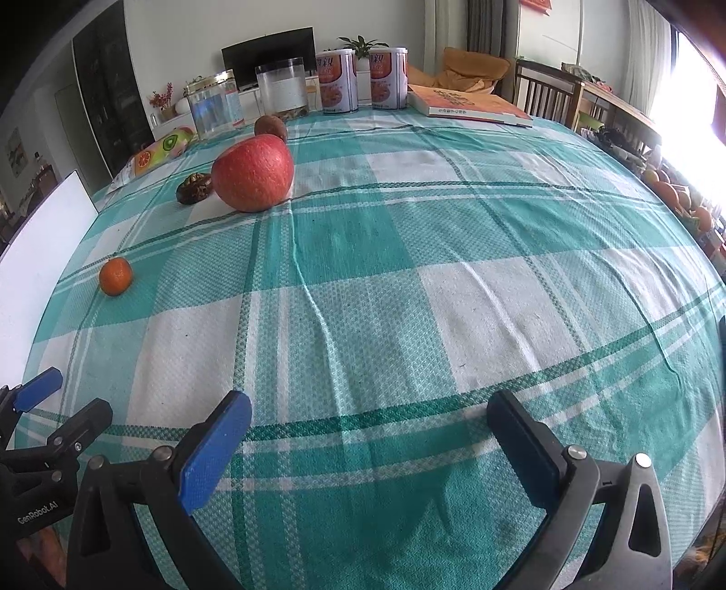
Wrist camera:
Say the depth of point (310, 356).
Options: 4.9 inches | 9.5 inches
4.9 inches
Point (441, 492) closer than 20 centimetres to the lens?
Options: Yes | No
Yes
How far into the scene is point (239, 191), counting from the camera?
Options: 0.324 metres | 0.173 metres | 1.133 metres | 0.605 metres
0.173 metres
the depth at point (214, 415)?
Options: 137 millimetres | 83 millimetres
83 millimetres
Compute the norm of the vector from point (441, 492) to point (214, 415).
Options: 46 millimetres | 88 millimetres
88 millimetres
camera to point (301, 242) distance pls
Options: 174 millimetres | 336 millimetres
174 millimetres
